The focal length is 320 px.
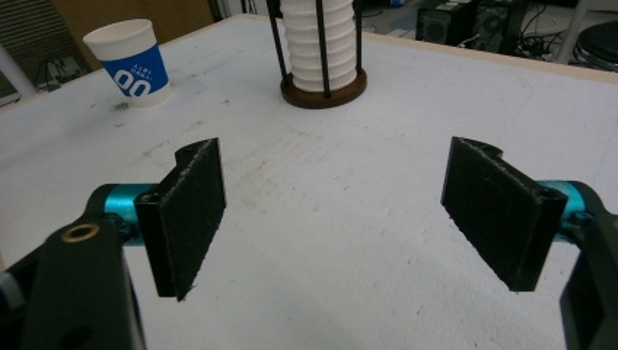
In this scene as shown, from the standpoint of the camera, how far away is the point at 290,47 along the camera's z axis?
35.3 cm

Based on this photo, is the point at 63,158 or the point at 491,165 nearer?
the point at 491,165

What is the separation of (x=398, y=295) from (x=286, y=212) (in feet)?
0.339

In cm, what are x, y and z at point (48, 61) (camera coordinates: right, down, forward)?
(-156.9, -67.9, 189.8)

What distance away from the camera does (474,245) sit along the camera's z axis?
94mm

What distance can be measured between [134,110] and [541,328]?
1.541 feet

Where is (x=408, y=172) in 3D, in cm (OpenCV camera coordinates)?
(8.4, -0.1, 26.5)

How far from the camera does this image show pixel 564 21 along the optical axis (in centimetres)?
189.8

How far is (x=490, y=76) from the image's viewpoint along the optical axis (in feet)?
1.194

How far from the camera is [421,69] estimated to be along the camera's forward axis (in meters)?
0.401

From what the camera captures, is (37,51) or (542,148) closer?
(542,148)

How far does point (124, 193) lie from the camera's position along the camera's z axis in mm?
83

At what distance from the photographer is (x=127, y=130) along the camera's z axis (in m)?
0.383

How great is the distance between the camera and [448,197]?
110 mm

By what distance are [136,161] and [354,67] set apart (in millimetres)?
263

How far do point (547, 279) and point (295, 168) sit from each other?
0.645ft

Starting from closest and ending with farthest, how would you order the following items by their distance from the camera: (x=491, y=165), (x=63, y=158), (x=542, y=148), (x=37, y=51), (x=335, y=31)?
(x=491, y=165) < (x=542, y=148) < (x=335, y=31) < (x=63, y=158) < (x=37, y=51)

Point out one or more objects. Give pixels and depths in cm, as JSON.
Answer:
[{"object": "lone cup", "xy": [131, 61], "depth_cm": 38.6}]
